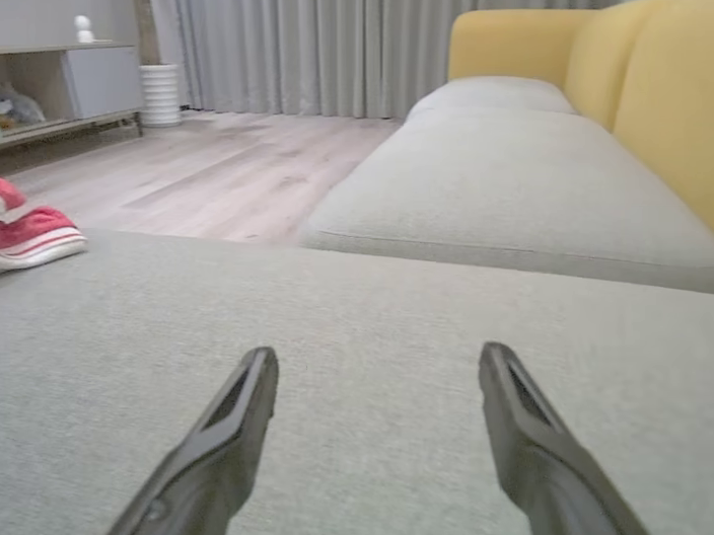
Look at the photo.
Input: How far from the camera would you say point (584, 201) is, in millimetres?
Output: Looks like 659 millimetres.
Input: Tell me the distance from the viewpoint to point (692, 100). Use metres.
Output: Maybe 0.884 metres.
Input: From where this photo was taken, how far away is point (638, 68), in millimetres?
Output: Roughly 1302 millimetres.
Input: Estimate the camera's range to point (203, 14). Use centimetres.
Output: About 385.7 centimetres from the camera.
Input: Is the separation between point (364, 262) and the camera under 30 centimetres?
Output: no
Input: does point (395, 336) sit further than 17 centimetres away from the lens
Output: yes
